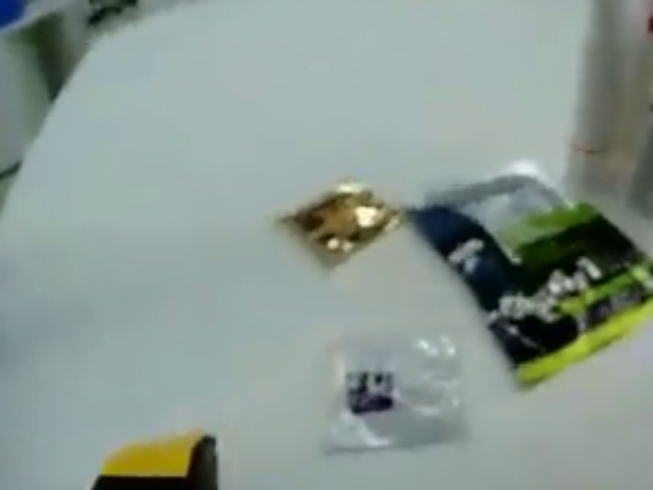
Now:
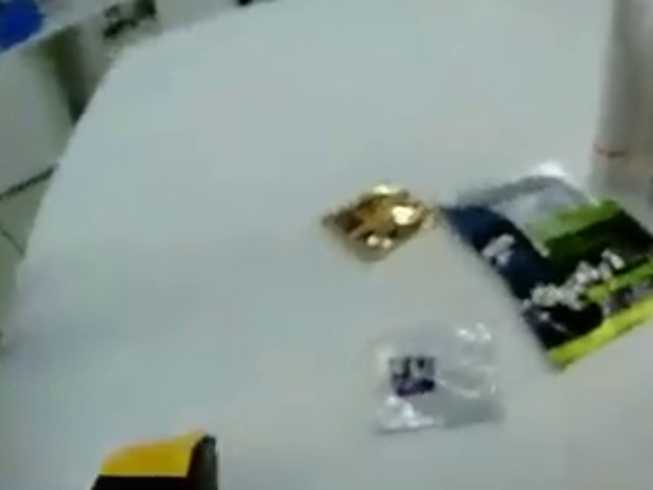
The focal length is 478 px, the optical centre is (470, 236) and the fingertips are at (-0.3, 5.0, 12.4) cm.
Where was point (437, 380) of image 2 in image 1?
[394, 397]
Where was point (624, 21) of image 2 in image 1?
[605, 6]
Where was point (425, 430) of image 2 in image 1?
[381, 450]
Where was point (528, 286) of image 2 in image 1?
[496, 296]
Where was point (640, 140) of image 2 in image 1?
[621, 135]
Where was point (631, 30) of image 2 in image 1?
[612, 16]
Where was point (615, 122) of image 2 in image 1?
[594, 116]
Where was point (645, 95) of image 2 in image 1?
[625, 87]
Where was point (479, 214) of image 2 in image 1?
[445, 217]
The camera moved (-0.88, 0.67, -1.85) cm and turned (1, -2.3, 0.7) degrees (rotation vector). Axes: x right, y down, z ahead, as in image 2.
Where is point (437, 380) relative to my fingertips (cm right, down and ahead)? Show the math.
In image 1: (394, 397)
Lens distortion: too large to triangulate
Estimated depth ≈ 24.0 cm
Right of the camera ≈ -1.7 cm
Down from the camera ≈ 7.5 cm
From the fingertips = (right, down, depth) - fingertips = (-1.7, 7.5, 24.0) - (-0.3, 5.0, 12.4) = (-1.4, 2.5, 11.6) cm
Between the fingers? no
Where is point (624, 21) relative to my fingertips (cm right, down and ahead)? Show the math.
In image 1: (605, 6)
Lens distortion: too large to triangulate
Estimated depth ≈ 27.0 cm
Right of the camera ≈ 9.8 cm
Down from the camera ≈ -13.6 cm
From the fingertips = (right, down, depth) - fingertips = (9.8, -13.6, 27.0) - (-0.3, 5.0, 12.4) = (10.1, -18.6, 14.6) cm
Between the fingers? no
